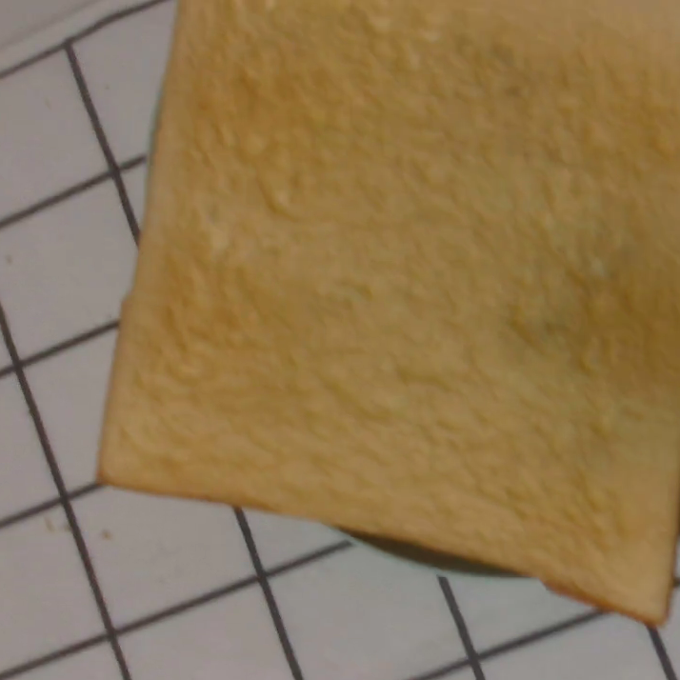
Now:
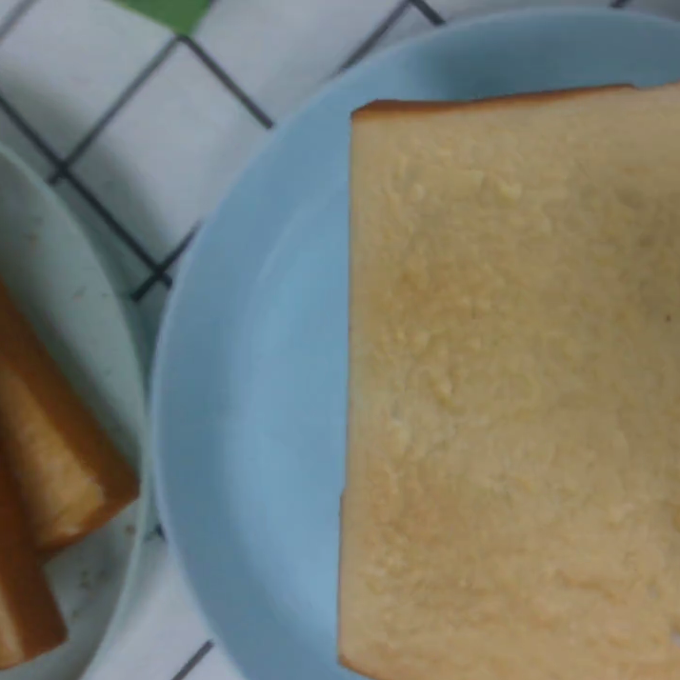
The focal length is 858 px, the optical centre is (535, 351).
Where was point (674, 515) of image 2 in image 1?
moved
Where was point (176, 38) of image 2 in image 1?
out of view
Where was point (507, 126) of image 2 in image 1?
out of view
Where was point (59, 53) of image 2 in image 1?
out of view
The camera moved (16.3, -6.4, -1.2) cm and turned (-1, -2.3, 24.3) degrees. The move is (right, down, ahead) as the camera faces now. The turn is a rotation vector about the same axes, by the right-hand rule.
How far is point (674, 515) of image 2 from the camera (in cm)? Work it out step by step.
In image 1: it moved, so can't triangulate
Depth: about 12.9 cm
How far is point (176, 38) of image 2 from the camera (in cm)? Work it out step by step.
In image 1: out of view, so can't triangulate
Depth: about 23.5 cm
